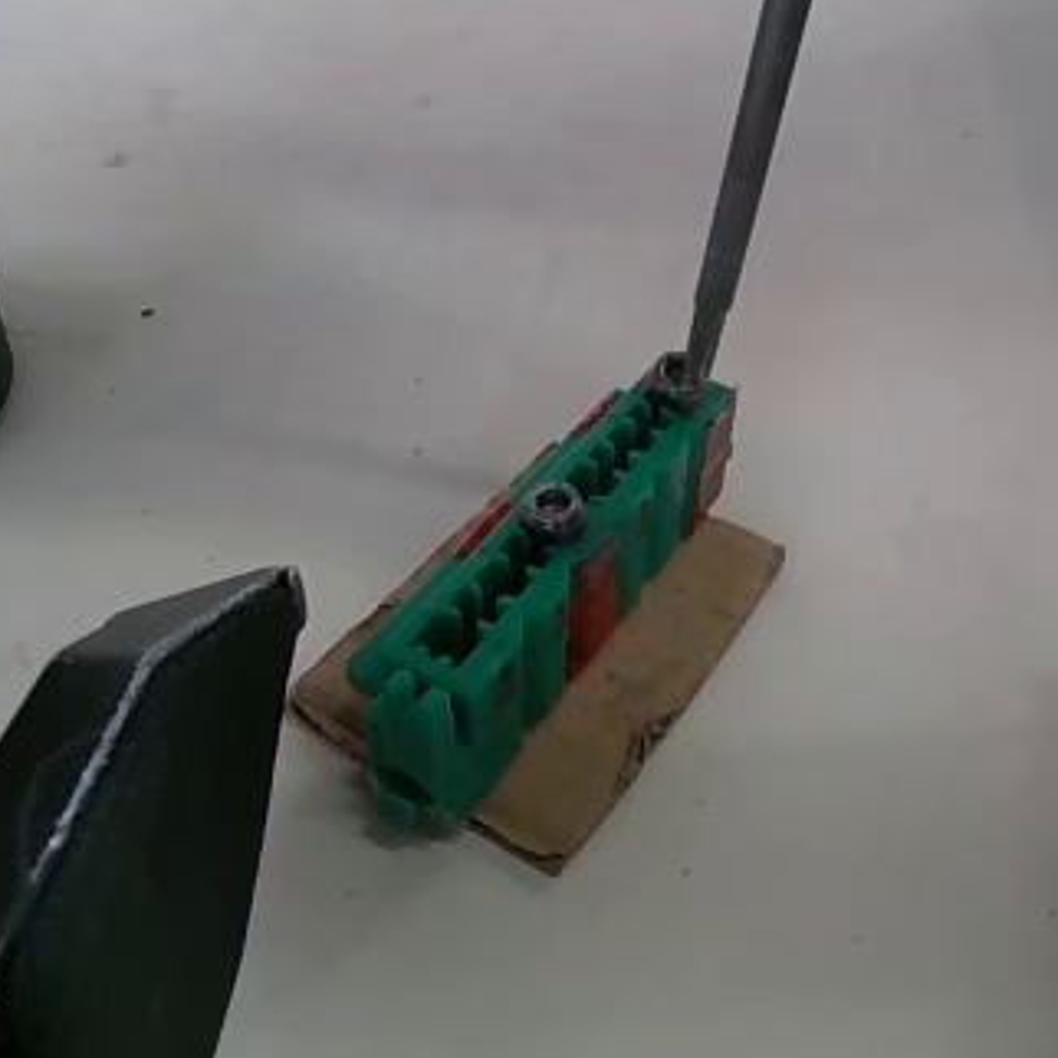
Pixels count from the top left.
Guess the length of the small green terminal block. [cm] Tell me briefly.
close to 4.4 cm
